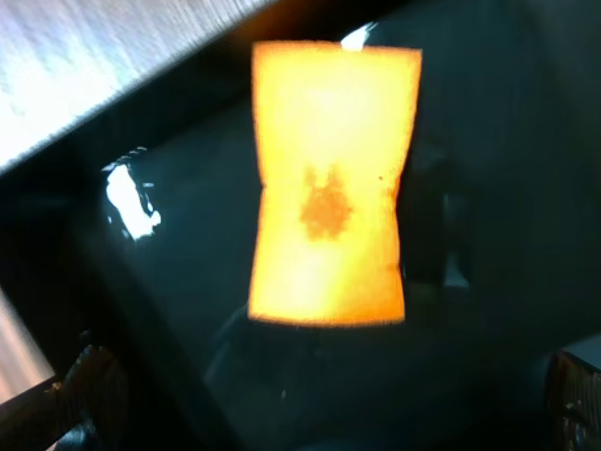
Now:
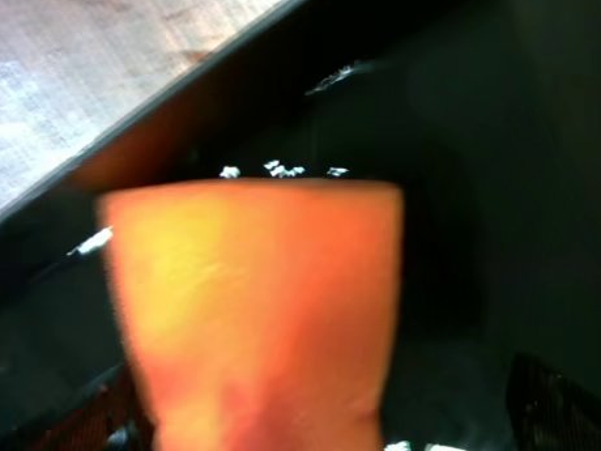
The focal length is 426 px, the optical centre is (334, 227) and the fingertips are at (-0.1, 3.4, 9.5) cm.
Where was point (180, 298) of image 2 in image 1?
[289, 110]
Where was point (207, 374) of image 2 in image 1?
[297, 157]
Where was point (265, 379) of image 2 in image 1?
[331, 164]
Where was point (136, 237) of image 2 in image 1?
[270, 69]
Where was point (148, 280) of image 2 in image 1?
[273, 97]
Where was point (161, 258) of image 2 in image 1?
[282, 84]
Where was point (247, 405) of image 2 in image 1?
[318, 180]
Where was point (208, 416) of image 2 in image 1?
[296, 180]
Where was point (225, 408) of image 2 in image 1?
[307, 175]
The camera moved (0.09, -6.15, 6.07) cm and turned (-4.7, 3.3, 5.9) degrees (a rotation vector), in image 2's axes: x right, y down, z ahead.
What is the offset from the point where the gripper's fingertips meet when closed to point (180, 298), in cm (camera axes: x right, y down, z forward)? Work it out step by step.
Match in image 1: (289, 110)
Lens distortion: small
Corrected for the turn = (289, 110) rotated by (4.7, -3.3, -5.9) degrees = (248, 77)
Disparity in y = 77 - 298 = -221 px
Pixels from centre = 77 - 227 = -150 px
Depth = (focal length × move down - pixels from centre × move ahead) / disparity = (426 × (-6.15) - (-150) × 6.07) / (-221) = (-2619.9 - (-910.5)) / (-221) = -1709.4 / (-221) = 7.7 cm
Right of the camera = (x - centre x) × depth / focal length = (180 - 334) × 7.7 / 426 = -2.8 cm
Down from the camera = (y - centre y) × depth / focal length = (298 - 227) × 7.7 / 426 = 1.3 cm
Offset = (right, down, depth) - fingertips = (-2.8, 1.3, 7.7) - (-0.1, 3.4, 9.5) = (-2.7, -2.1, -1.8) cm
Would the fingertips close on that exact spot? no
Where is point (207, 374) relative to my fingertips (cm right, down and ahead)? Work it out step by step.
Match in image 1: (297, 157)
Lens distortion: small
Corrected for the turn = (297, 157) rotated by (4.7, -3.3, -5.9) degrees = (262, 126)
Disparity in y = 126 - 374 = -248 px
Pixels from centre = 126 - 227 = -101 px
Depth = (focal length × move down - pixels from centre × move ahead) / disparity = (426 × (-6.15) - (-101) × 6.07) / (-248) = (-2619.9 - (-613.07)) / (-248) = -2006.83 / (-248) = 8.1 cm
Right of the camera = (x - centre x) × depth / focal length = (207 - 334) × 8.1 / 426 = -2.4 cm
Down from the camera = (y - centre y) × depth / focal length = (374 - 227) × 8.1 / 426 = 2.8 cm
Offset = (right, down, depth) - fingertips = (-2.4, 2.8, 8.1) - (-0.1, 3.4, 9.5) = (-2.3, -0.6, -1.4) cm
Would the fingertips close on that exact spot? maybe
